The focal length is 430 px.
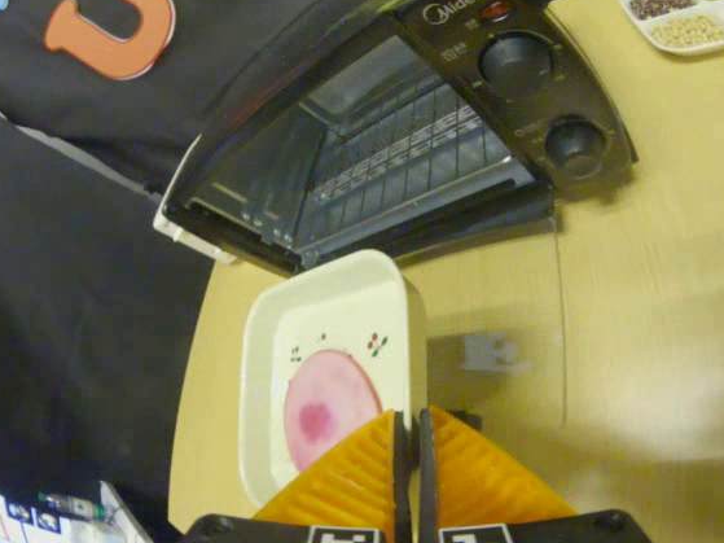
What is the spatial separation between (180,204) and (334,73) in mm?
216

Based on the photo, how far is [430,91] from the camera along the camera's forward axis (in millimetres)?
354

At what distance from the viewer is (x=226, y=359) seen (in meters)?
0.64

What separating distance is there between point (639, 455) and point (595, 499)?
3.9cm

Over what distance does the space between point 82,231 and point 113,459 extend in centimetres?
66.5

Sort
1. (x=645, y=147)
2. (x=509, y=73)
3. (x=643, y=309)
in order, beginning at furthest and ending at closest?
(x=645, y=147)
(x=643, y=309)
(x=509, y=73)

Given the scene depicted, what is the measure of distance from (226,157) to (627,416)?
1.119 ft

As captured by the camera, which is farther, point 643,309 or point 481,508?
point 643,309

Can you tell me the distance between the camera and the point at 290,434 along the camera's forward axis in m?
0.21

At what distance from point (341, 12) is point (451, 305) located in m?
0.26

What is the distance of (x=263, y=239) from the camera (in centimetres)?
39.8

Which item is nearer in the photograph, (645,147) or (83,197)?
(645,147)

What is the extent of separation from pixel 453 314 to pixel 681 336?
0.571ft

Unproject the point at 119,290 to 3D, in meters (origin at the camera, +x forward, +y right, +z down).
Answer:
(0.969, -0.647, 0.066)

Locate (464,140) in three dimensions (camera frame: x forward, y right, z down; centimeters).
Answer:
(30.9, 8.0, -11.8)

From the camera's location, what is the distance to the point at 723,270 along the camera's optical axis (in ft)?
0.56

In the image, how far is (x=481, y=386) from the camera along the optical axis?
0.27 meters

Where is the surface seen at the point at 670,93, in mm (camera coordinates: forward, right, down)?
(230, 240, -157)

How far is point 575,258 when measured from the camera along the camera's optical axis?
257mm

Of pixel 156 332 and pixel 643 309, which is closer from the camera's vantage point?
pixel 643 309

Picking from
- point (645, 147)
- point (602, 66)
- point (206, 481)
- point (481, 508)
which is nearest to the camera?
point (481, 508)

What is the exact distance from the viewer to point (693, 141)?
207mm

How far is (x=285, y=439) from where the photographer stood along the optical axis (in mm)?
213
